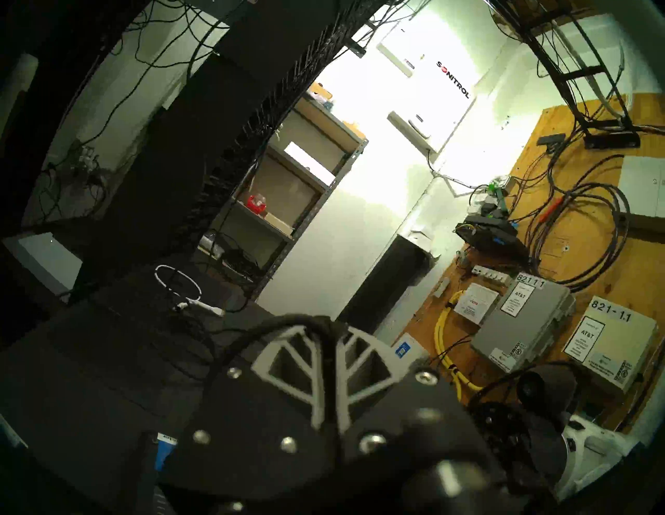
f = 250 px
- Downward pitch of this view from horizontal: 2 degrees
